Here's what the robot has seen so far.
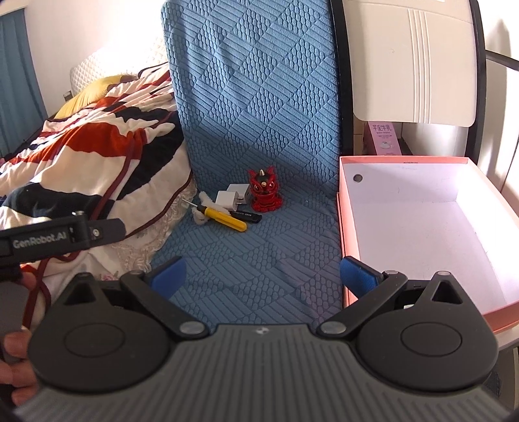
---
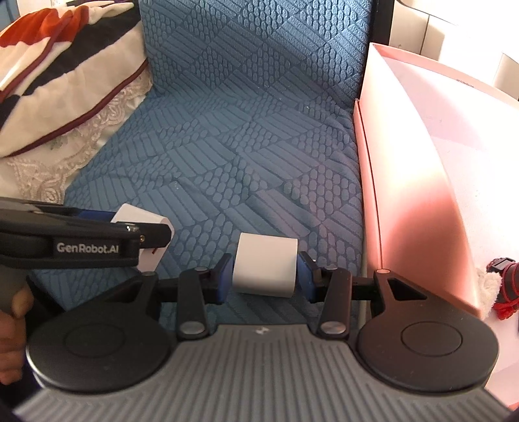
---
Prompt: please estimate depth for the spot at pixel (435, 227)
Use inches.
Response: about 3.7 inches

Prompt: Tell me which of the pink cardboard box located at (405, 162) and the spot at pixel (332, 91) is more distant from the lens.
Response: the spot at pixel (332, 91)

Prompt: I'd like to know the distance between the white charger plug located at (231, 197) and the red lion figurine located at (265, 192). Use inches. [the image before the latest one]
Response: about 3.2 inches

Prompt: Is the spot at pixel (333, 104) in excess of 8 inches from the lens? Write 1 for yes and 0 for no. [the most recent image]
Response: 1

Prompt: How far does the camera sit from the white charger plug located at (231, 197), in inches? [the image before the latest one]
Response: about 20.9 inches

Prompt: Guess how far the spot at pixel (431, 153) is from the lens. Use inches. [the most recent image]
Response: about 4.0 inches

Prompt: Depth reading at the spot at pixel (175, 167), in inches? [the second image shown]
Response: about 10.5 inches

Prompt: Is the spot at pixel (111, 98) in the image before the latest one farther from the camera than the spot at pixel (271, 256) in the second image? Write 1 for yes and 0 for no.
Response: 1

